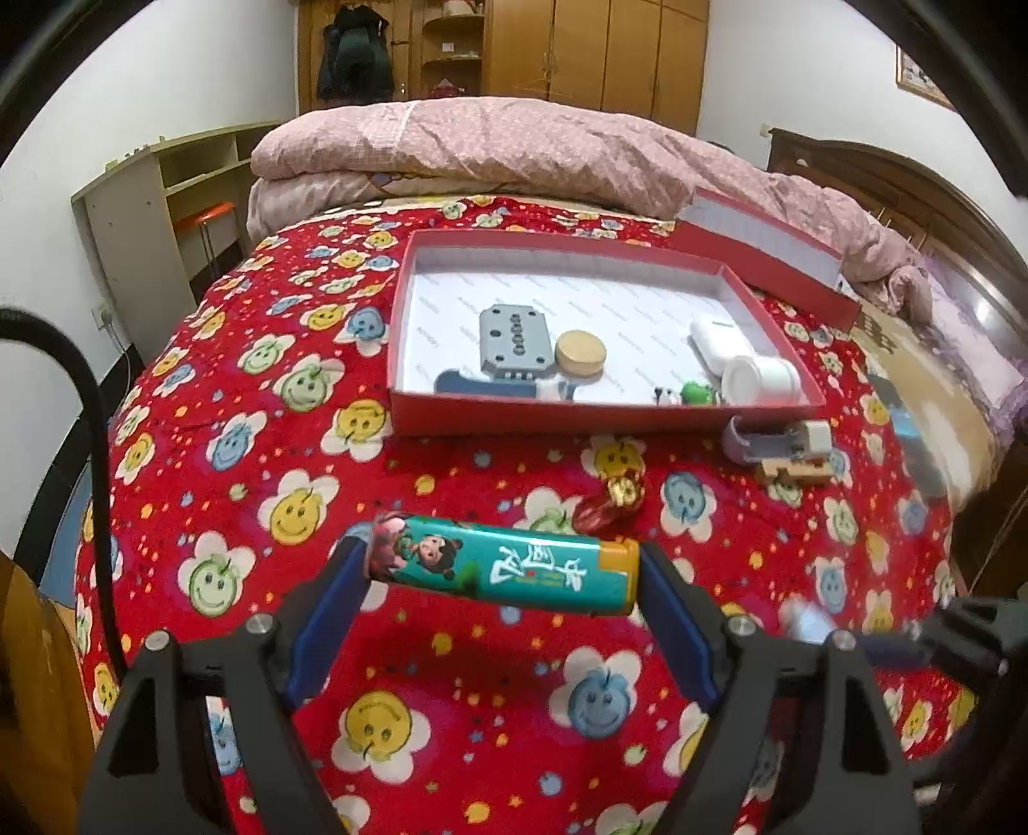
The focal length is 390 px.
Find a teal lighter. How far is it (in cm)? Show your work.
Pixel: (530, 569)
Edge pixels: (497, 603), (506, 528)
Size in the image = √((506 − 497)² + (603 − 528)²) = 76 px
Actual size ≈ 2.1 cm
Distance from the camera = focal length × actual size / size in the image = 390 × 2.1 / 76 = 10.8 cm
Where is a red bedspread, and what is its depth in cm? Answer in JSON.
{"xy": [255, 444], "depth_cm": 17.6}
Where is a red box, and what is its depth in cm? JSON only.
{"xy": [419, 413], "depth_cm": 17.4}
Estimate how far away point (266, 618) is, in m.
0.07
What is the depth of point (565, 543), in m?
0.11
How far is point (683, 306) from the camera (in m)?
0.29
